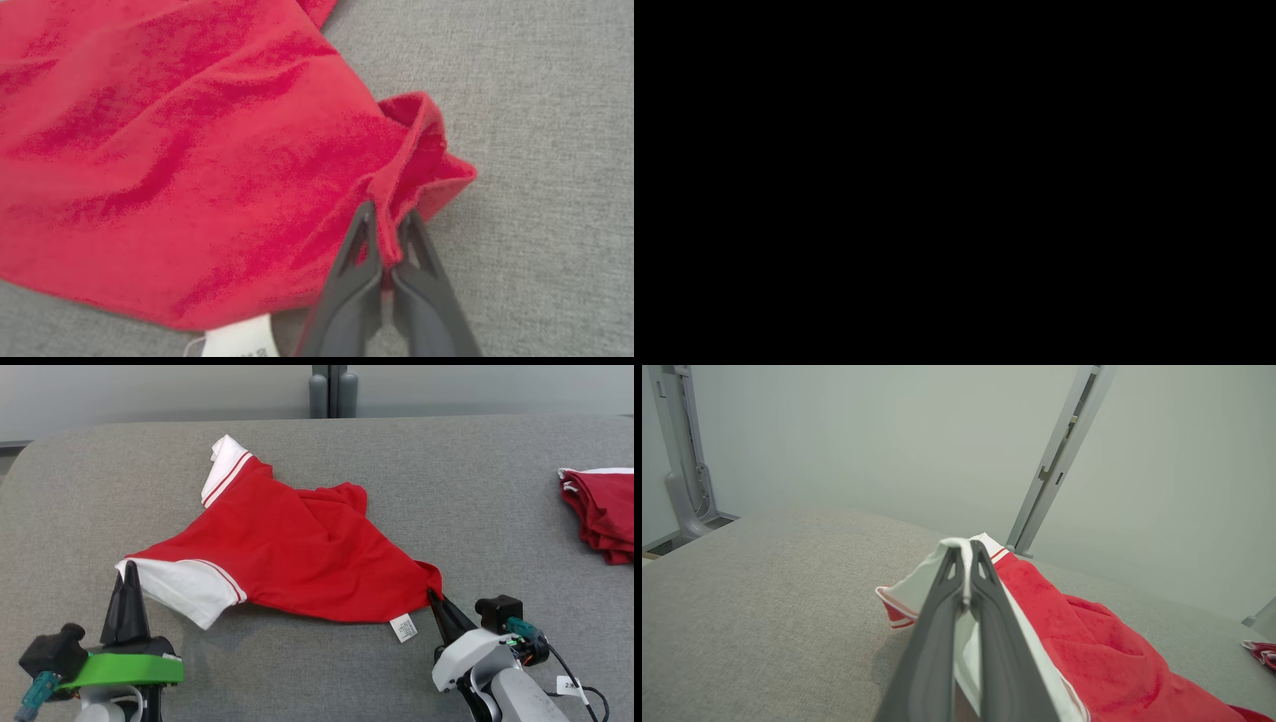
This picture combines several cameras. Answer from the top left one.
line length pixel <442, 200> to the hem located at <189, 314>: 4 in
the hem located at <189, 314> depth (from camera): 6 in
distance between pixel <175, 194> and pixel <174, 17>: 3 in
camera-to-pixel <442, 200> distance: 5 in
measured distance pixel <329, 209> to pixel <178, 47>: 4 in
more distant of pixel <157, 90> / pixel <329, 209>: pixel <157, 90>
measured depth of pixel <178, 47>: 8 in
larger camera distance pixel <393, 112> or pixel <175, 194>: pixel <175, 194>
